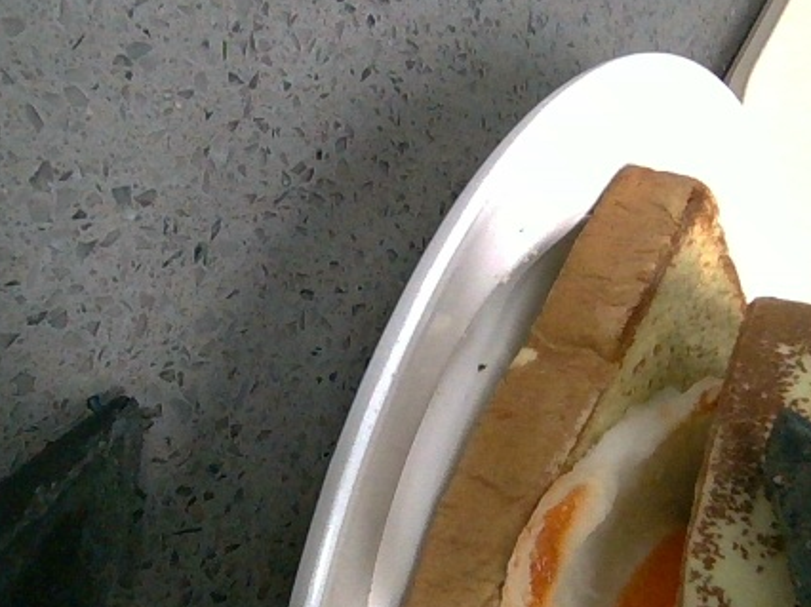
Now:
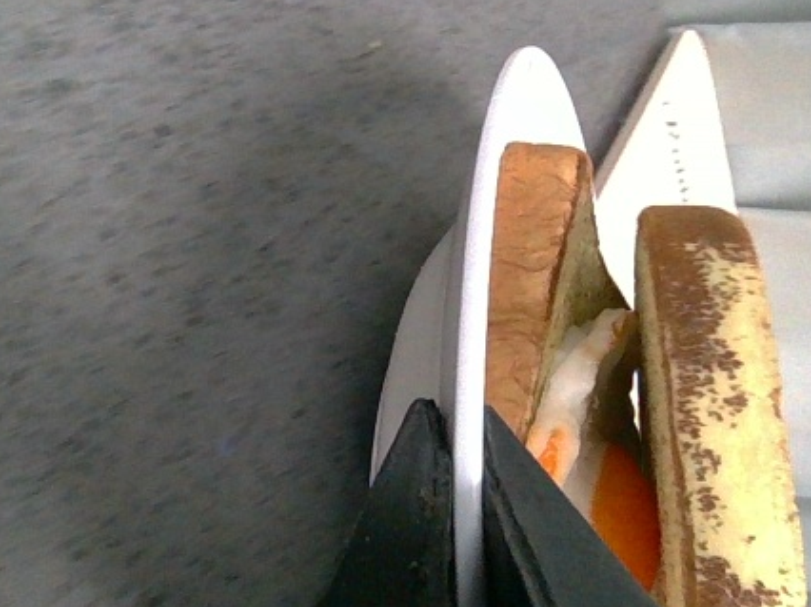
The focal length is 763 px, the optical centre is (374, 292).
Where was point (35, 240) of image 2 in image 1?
out of view
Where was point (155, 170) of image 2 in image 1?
out of view
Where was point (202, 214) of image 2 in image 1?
out of view
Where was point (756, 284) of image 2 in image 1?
moved
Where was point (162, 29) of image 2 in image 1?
out of view
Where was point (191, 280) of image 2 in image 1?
[412, 10]
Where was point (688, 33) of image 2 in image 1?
out of view
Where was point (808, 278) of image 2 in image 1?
out of view
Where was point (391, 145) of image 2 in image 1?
out of view
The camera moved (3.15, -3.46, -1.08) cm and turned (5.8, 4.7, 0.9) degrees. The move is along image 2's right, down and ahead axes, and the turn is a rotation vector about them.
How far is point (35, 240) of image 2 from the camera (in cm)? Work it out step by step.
In image 1: out of view, so can't triangulate
Depth ≈ 12.6 cm
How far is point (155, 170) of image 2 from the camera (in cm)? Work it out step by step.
In image 1: out of view, so can't triangulate
Depth ≈ 14.6 cm
